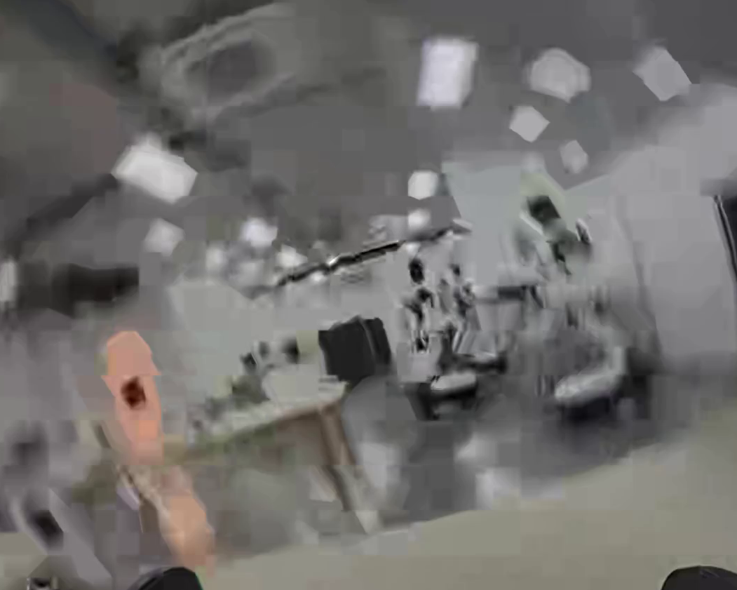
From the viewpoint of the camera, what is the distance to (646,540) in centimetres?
57.8

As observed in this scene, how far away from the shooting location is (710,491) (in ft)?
2.158

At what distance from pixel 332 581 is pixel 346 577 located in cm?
3.4

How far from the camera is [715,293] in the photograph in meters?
2.193

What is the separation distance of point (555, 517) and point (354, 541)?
0.520m

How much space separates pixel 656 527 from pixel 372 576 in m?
0.654

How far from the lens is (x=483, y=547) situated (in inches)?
29.14

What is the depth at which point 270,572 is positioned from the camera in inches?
30.22

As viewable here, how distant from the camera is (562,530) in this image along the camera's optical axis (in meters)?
0.727

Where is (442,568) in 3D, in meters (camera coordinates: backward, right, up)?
(-0.686, 0.142, -0.568)

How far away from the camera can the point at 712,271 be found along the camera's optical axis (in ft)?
7.261

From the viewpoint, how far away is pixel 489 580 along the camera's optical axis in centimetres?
60.7

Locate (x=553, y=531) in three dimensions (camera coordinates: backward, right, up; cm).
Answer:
(-73.5, 42.2, -53.9)

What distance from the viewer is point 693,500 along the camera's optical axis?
65.1 cm

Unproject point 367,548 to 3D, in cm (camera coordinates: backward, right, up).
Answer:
(-83.2, -2.1, -60.9)
